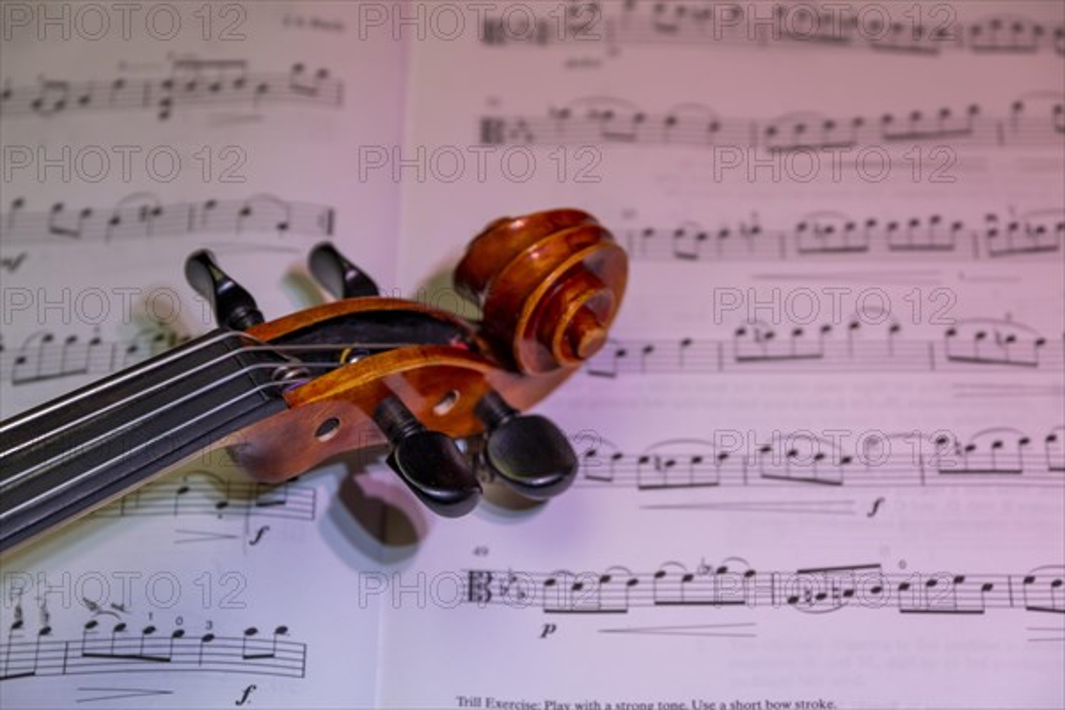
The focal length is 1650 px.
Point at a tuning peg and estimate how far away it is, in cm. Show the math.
Position in the image: (428, 462)
Endpoints: (380, 403), (469, 510)
Size in pixels = √((469 − 380)² + (510 − 403)²) = 139 px
Real size ≈ 3.3 cm
Distance from the camera = focal length × real size / size in pixels = 1650 × 3.3 / 139 = 39.2 cm
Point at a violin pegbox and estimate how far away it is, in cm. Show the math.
Position in the image: (448, 362)
Endpoints: (238, 458), (625, 281)
Size in pixels = √((625 − 238)² + (458 − 281)²) = 426 px
Real size ≈ 10.7 cm
Distance from the camera = focal length × real size / size in pixels = 1650 × 10.7 / 426 = 41.4 cm
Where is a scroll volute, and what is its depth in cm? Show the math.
Position in the image: (545, 288)
Endpoints: (504, 362), (584, 213)
Size in pixels = √((584 − 504)² + (362 − 213)²) = 169 px
Real size ≈ 4.3 cm
Distance from the camera = focal length × real size / size in pixels = 1650 × 4.3 / 169 = 42.0 cm
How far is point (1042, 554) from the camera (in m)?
0.44
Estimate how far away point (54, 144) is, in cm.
49.5
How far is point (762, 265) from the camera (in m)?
0.48
